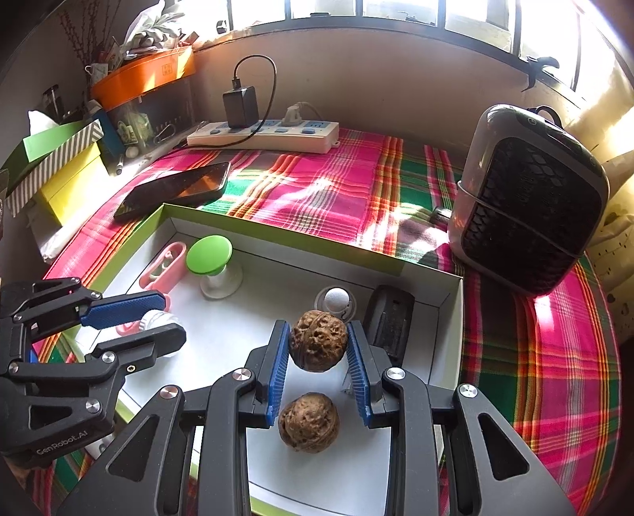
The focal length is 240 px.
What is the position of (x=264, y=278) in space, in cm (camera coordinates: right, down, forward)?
(-3.7, 0.8, 17.2)

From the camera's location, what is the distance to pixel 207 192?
0.237m

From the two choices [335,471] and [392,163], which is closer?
[335,471]

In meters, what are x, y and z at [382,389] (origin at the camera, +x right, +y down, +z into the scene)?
(0.023, 0.043, 0.074)

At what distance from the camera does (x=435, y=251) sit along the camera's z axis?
186mm

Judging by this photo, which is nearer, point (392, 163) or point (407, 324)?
point (407, 324)

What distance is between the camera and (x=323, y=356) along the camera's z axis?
0.103 metres

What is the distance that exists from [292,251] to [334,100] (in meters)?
0.366

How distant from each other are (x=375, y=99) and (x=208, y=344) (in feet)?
1.429

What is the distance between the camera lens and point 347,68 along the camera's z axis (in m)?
0.321

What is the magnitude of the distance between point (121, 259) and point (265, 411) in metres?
0.174

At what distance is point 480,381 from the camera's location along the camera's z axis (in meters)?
0.118

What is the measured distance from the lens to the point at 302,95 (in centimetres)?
38.7

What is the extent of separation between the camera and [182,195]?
237mm

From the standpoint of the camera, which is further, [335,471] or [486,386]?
[486,386]

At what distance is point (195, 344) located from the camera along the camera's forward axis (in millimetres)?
141

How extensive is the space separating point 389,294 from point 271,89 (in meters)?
0.472

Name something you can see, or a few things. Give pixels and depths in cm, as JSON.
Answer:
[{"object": "box", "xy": [451, 317], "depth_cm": 12.2}, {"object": "loose walnut", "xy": [309, 422], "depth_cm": 8.8}]
